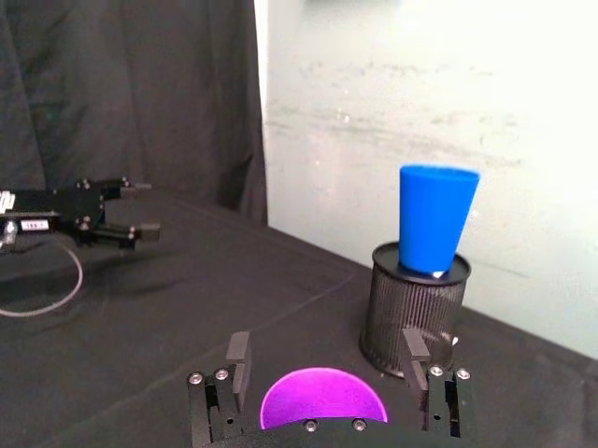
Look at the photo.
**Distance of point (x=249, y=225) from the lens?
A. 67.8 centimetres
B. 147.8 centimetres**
A

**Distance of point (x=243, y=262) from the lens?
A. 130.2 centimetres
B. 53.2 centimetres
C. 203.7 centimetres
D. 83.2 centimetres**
B

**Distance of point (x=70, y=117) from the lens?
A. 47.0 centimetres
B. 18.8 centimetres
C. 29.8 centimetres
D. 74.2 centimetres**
D

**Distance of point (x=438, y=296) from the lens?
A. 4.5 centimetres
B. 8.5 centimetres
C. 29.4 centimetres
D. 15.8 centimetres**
C

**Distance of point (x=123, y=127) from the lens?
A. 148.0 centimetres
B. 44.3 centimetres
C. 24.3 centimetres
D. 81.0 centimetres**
D

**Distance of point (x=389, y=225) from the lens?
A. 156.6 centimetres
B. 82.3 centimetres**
B

